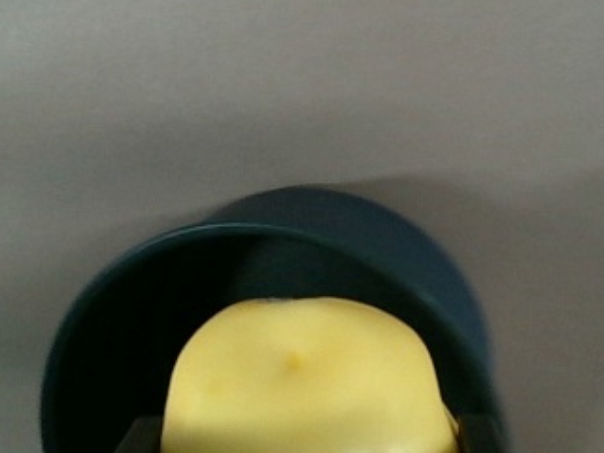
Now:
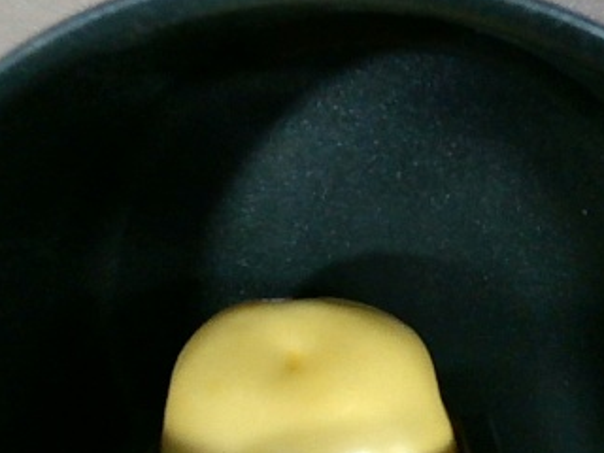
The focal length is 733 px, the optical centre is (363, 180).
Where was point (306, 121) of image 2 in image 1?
[270, 244]
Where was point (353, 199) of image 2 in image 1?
[297, 286]
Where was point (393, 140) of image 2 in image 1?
[317, 254]
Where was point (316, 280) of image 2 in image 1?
hidden
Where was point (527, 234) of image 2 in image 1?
[393, 305]
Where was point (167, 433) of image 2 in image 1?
on the gripper
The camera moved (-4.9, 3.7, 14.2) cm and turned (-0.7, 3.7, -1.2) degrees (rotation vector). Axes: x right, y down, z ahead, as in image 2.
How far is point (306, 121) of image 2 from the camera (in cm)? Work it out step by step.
Same point in image 1: (270, 244)
Lens distortion: small
With the camera's turn undone = (270, 244) rotated by (0.7, -3.7, 1.2) degrees = (220, 233)
Disparity in y = 233 - 121 = 112 px
Pixels from centre = 233 - 180 = 53 px
Depth = (focal length · move down - pixels from centre · move ahead) / disparity = (733 · 3.7 - 53 · 14.2) / 112 = (2712.1 - 752.6) / 112 = 1959.5 / 112 = 17.5 cm
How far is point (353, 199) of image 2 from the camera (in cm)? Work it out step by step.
Same point in image 1: (297, 286)
Lens distortion: small
With the camera's turn undone = (297, 286) rotated by (0.7, -3.7, 1.2) degrees = (247, 276)
Disparity in x = 247 - 353 = -106 px
Pixels from centre = 247 - 363 = -116 px
Depth = (focal length · move right - pixels from centre · move ahead) / disparity = (733 · (-4.9) - (-116) · 14.2) / (-106) = (-3591.7 - (-1647.2)) / (-106) = -1944.5 / (-106) = 18.3 cm
